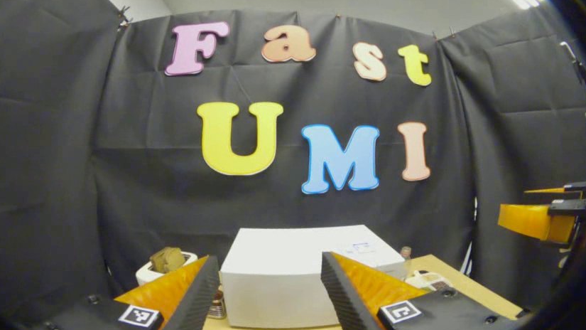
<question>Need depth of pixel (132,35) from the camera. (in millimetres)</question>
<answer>780 millimetres</answer>
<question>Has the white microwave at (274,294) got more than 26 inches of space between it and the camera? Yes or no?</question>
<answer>no</answer>
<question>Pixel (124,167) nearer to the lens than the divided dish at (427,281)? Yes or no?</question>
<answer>no</answer>
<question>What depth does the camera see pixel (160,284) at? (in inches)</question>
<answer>3.6 inches</answer>
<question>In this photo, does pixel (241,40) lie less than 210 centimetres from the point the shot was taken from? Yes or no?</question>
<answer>yes</answer>
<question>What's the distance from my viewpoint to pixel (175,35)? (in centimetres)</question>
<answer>85.9 centimetres</answer>
